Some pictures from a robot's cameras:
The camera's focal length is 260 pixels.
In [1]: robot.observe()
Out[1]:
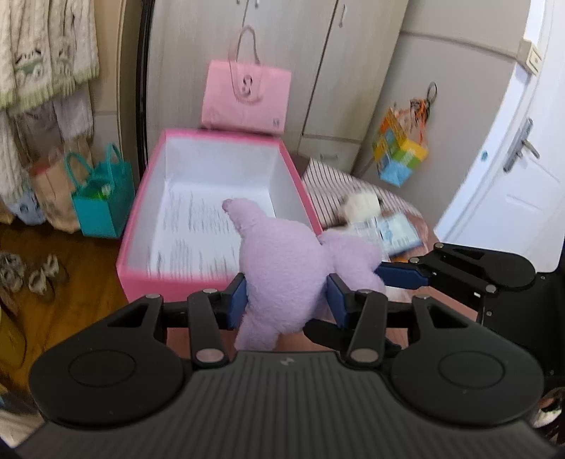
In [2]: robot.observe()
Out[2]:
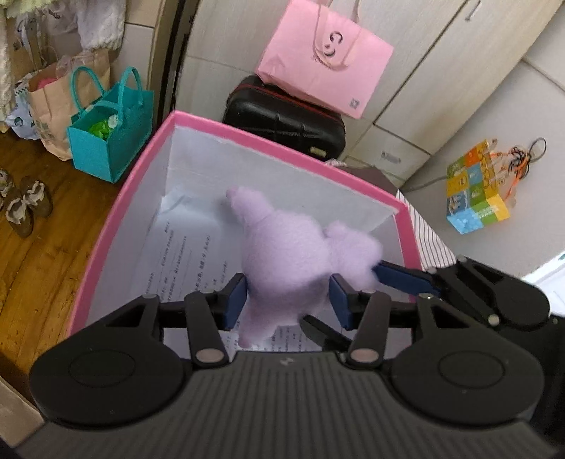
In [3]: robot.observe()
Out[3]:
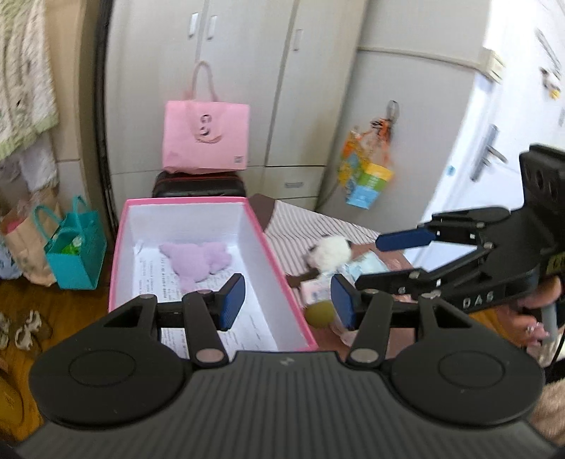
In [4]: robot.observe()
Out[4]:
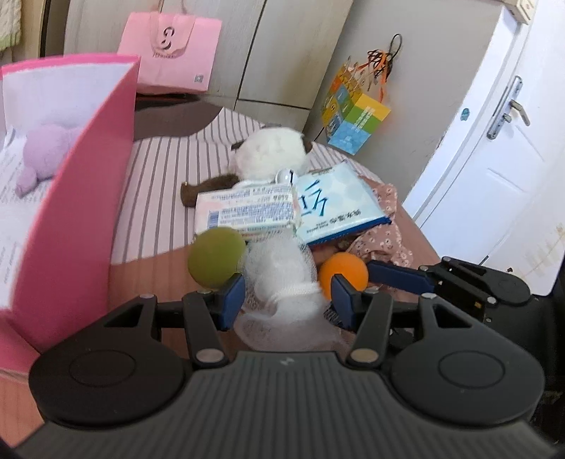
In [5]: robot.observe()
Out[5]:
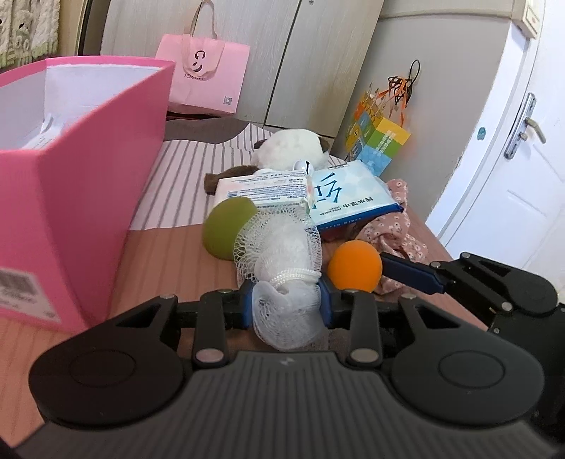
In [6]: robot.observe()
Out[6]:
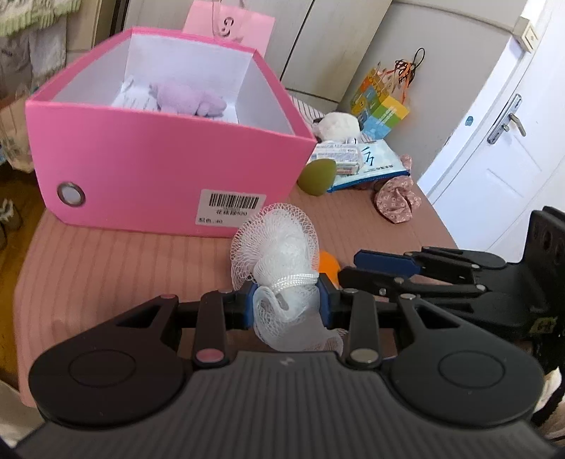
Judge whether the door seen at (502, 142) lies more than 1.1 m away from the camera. no
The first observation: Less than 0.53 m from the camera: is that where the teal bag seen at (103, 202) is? no
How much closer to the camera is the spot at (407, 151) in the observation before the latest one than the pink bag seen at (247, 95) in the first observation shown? 0.15 m
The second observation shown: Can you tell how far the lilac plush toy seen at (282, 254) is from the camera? 0.14 m
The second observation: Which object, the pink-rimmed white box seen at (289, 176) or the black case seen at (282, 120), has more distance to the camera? the black case
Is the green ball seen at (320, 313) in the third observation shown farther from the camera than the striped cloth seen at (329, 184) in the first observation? no
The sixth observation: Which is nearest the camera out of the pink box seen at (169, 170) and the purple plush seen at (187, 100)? the pink box
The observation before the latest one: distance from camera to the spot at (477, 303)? 0.12 m
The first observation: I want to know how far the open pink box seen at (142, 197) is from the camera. 0.27 m
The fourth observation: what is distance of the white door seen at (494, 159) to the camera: 0.63 m
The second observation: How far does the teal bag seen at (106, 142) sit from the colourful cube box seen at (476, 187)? 1.07 m
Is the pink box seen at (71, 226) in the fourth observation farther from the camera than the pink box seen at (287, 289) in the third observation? no
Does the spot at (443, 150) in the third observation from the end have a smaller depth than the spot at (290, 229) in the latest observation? no
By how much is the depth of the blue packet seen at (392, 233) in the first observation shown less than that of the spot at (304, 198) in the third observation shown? 1.02 m
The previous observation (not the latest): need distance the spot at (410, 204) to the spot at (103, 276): 0.76 m
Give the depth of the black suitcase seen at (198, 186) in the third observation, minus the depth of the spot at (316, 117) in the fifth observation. -0.15 m
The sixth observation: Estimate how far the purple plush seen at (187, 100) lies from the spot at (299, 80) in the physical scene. 0.91 m
